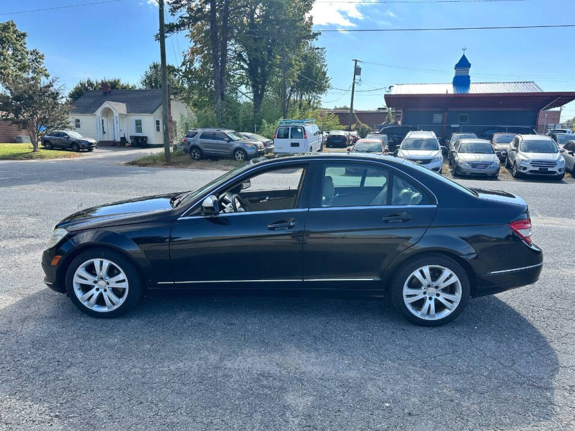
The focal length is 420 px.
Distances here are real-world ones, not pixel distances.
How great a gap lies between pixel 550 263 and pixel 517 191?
7.28 metres

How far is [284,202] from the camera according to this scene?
418 centimetres

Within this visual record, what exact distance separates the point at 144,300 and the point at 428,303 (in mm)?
2834

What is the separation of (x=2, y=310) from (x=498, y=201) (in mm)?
4888

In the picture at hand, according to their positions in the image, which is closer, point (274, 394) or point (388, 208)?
point (274, 394)

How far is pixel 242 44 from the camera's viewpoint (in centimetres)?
3469

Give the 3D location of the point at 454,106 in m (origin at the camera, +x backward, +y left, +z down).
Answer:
(-31.91, -12.70, -8.27)

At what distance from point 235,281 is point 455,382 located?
199 centimetres

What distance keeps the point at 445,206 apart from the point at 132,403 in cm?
297

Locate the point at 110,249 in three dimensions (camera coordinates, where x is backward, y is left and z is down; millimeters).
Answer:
(-3883, 1639, 319)

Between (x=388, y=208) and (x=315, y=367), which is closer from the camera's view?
(x=315, y=367)

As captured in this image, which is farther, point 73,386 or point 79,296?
point 79,296

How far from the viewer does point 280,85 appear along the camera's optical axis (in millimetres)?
40438

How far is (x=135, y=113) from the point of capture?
39.6m

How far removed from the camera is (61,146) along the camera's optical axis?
3152cm

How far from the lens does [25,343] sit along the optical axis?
3.51 metres

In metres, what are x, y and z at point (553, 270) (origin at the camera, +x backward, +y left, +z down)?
(-5.27, -3.35, 0.69)

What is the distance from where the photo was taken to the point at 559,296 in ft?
14.7

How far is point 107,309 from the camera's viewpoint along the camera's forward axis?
3926 millimetres

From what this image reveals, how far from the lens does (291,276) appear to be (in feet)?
12.6

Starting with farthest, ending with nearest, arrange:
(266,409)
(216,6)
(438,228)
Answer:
(216,6) → (438,228) → (266,409)

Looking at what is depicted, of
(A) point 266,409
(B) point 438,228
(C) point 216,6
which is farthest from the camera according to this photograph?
(C) point 216,6

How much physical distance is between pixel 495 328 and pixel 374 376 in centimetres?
146
